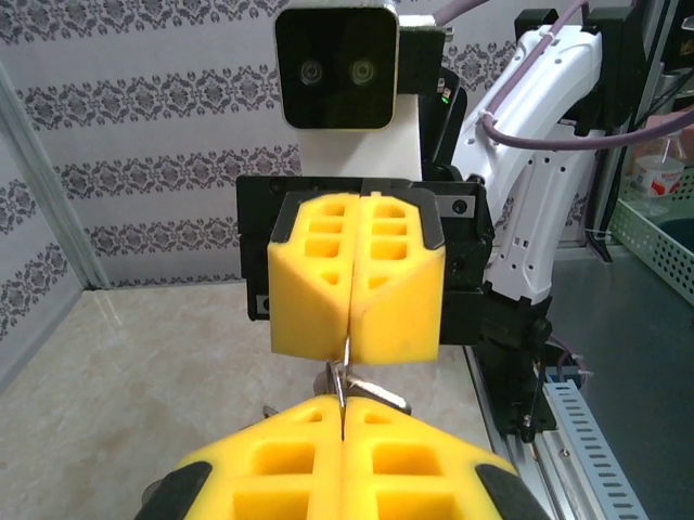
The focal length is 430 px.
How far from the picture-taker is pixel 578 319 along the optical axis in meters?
0.660

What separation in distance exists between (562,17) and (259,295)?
0.357 meters

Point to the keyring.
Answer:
(344, 355)

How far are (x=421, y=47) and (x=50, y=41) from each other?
2.486 ft

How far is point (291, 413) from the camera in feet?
0.269

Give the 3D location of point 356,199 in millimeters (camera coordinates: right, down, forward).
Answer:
(6, -21, 144)

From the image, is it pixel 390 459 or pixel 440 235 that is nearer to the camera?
pixel 390 459

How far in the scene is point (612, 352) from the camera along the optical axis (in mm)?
598

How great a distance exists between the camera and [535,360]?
1.833 feet

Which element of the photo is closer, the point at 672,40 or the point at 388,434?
the point at 388,434

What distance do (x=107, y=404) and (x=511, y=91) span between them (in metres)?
0.643

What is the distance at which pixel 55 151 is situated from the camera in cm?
76.4

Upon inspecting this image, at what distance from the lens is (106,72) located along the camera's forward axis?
68.5cm

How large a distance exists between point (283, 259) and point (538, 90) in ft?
1.041

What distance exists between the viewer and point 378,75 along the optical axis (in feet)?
0.496

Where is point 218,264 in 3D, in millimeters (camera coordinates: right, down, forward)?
(-254, 3, 895)

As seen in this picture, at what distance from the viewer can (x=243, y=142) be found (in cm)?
74.6
